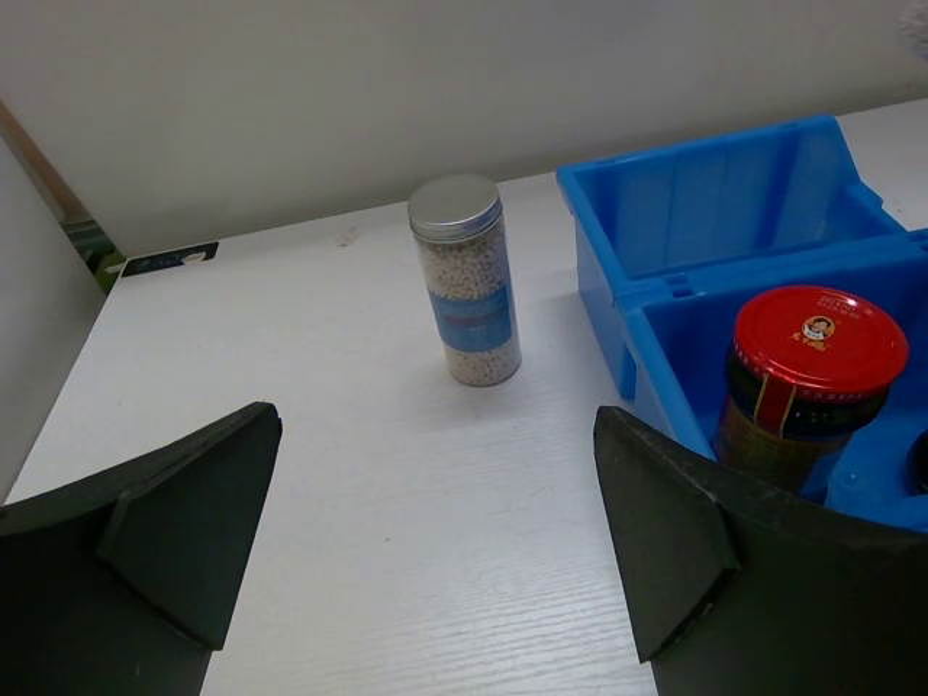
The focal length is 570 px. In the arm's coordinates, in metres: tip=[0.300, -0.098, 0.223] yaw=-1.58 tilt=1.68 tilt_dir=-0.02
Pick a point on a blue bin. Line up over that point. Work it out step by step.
Blue bin: pixel (690, 228)
Going straight down, the gripper lands at: (499, 674)
Error right in the picture ≈ 0.176 m
Error up in the picture ≈ 0.307 m
Picture right, in the arm's axes = (cos(yaw), sin(yaw)) = (cos(-1.58), sin(-1.58)) = (-0.009, -1.000)
Picture up, in the arm's axes = (-sin(yaw), cos(yaw)) = (1.000, -0.009)
Move = error right × picture right + error up × picture up = 0.176 × (-0.009, -1.000) + 0.307 × (1.000, -0.009) = (0.305, -0.179) m
Target = tip + move = (0.300, -0.098) + (0.305, -0.179) = (0.605, -0.277) m
Distance to move = √(0.305² + (-0.179)²) = 0.354 m
Lined up already (within 0.02 m)? 0.354 ≥ 0.02, so no
